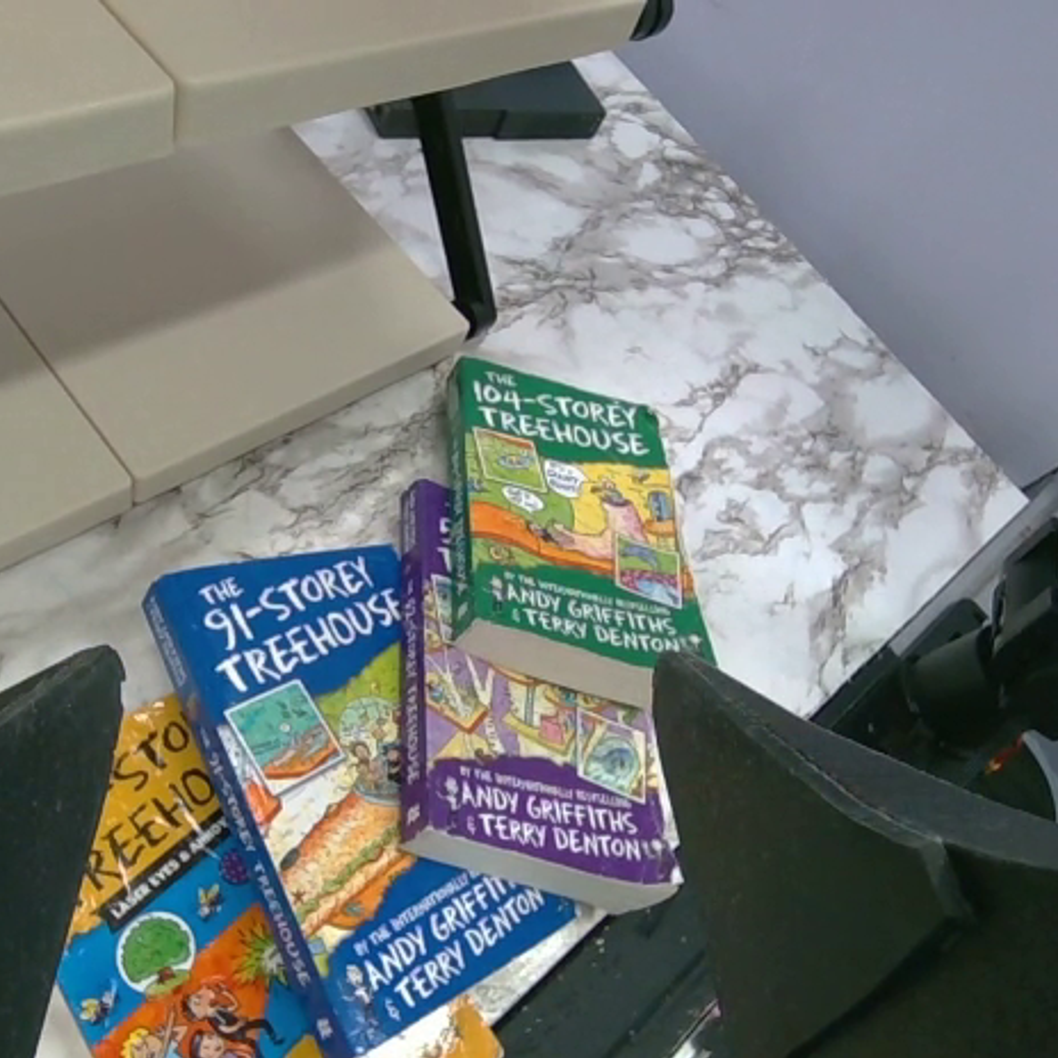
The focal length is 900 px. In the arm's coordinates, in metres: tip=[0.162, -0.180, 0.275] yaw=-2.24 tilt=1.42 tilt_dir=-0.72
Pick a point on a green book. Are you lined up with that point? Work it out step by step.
Green book: at (573, 582)
Going straight down, the gripper lands at: (208, 909)
Offset right in the image ≈ 0.154 m
Offset up in the image ≈ 0.154 m
Image right, in the arm's axes = (cos(yaw), sin(yaw)) = (cos(-2.24), sin(-2.24)) = (-0.620, -0.784)
Image up, in the arm's axes = (-sin(yaw), cos(yaw)) = (0.784, -0.620)
Move = offset right × image right + offset up × image up = 0.154 × (-0.620, -0.784) + 0.154 × (0.784, -0.620) = (0.025, -0.216) m
Goal = tip + move = (0.162, -0.180) + (0.025, -0.216) = (0.187, -0.396) m
Length of the move = √(0.025² + (-0.216)²) = 0.217 m
Lined up (within 0.02 m)? 0.217 ≥ 0.02, so no
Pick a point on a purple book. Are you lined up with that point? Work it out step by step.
Purple book: at (534, 780)
Going straight down, the gripper lands at: (208, 909)
Offset right in the image ≈ 0.131 m
Offset up in the image ≈ 0.055 m
Image right, in the arm's axes = (cos(yaw), sin(yaw)) = (cos(-2.24), sin(-2.24)) = (-0.620, -0.784)
Image up, in the arm's axes = (-sin(yaw), cos(yaw)) = (0.784, -0.620)
Move = offset right × image right + offset up × image up = 0.131 × (-0.620, -0.784) + 0.055 × (0.784, -0.620) = (-0.038, -0.137) m
Goal = tip + move = (0.162, -0.180) + (-0.038, -0.137) = (0.124, -0.317) m
Length of the move = √((-0.038)² + (-0.137)²) = 0.142 m
Lined up (within 0.02 m)? 0.142 ≥ 0.02, so no
